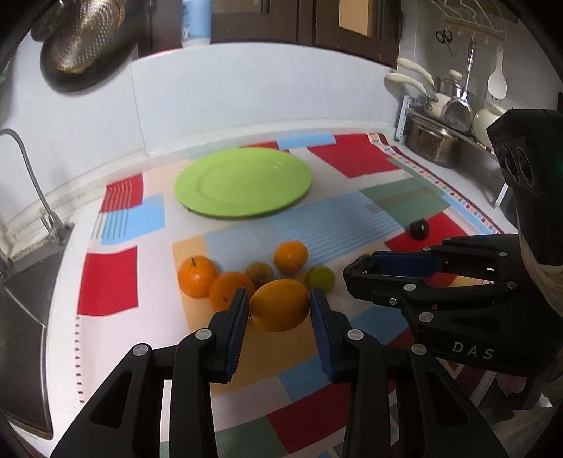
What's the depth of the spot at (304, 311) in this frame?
120mm
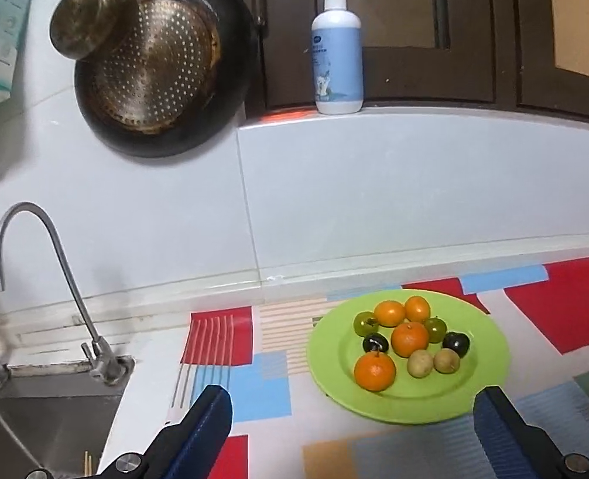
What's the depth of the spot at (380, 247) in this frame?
475mm
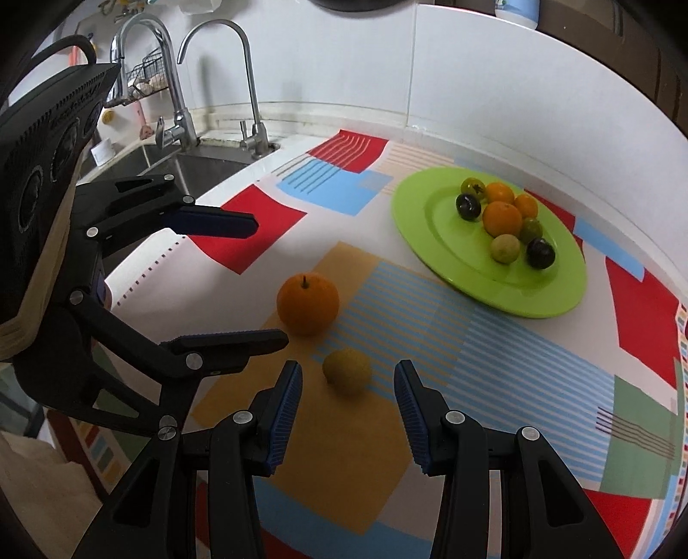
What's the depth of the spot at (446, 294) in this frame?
195mm
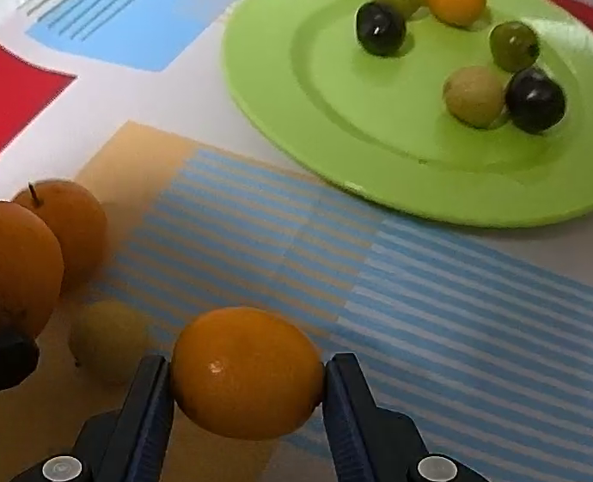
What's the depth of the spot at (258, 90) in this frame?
225mm
